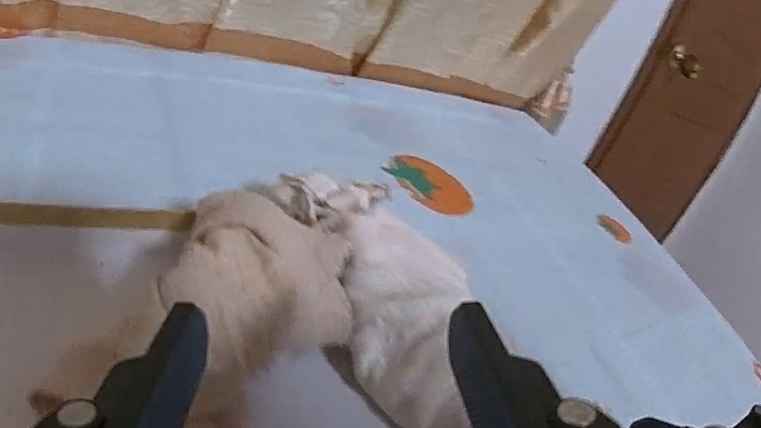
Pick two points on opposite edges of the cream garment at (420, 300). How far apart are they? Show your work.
Actual size ≈ 6.2 cm
Opposite edges: (353, 332), (467, 279)
Apparent size = sqrt((467 - 353)^2 + (332 - 279)^2) = 126 px
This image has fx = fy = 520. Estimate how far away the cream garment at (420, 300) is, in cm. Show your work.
Distance from the camera = focal length * actual size / apparent size = 520 * 6.2 / 126 = 25.6 cm
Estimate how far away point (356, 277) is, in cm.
24.5
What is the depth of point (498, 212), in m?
0.46
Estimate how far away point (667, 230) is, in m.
1.56
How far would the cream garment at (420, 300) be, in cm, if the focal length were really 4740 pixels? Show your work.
Distance from the camera = focal length * actual size / apparent size = 4740 * 6.2 / 126 = 233.2 cm
